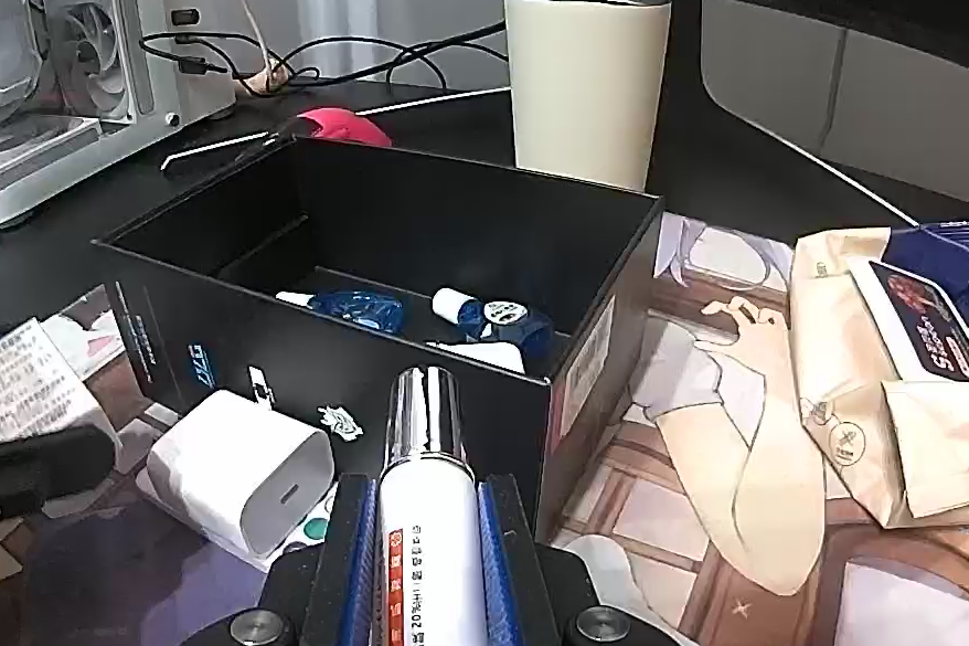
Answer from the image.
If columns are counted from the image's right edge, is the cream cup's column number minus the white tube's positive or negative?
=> Negative.
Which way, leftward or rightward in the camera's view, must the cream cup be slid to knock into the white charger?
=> Leftward.
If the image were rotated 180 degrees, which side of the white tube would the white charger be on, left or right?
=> Right.
